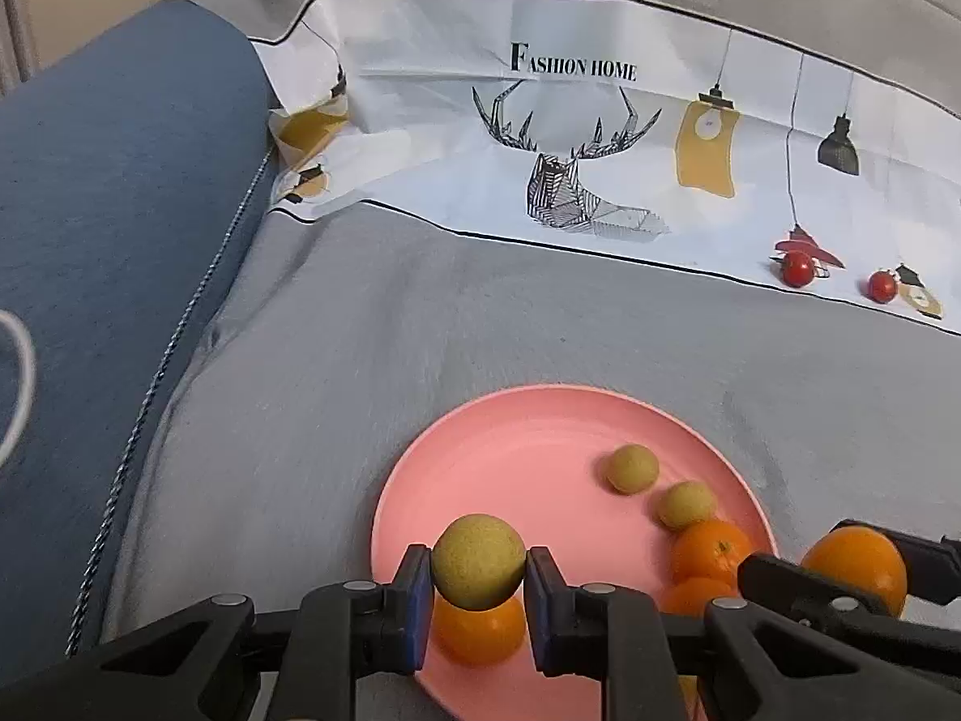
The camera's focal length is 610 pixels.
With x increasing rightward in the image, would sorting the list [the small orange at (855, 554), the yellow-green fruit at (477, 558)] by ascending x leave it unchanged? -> no
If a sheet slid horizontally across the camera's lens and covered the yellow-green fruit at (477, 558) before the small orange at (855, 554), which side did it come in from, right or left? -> left
